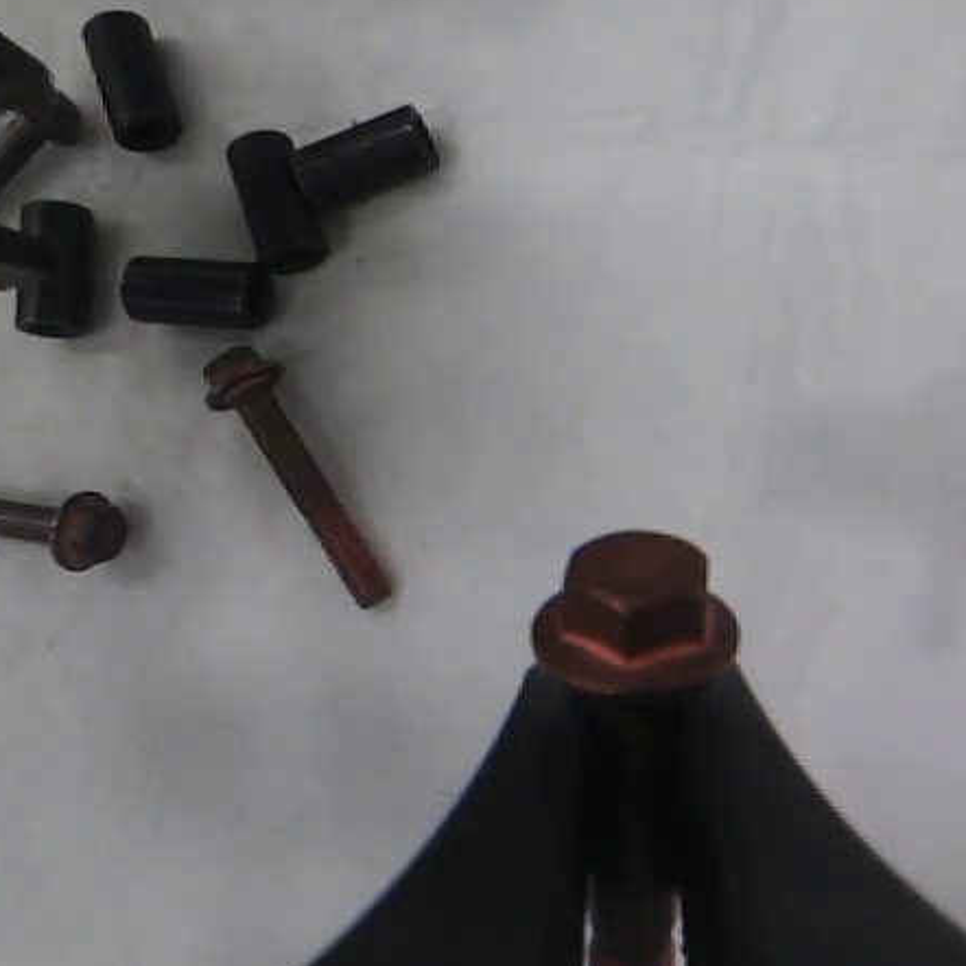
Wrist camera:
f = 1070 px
the rusty bolt at pixel x=634, y=628 real width: 1.7 centimetres
camera depth of the rusty bolt at pixel x=634, y=628: 9.0 centimetres
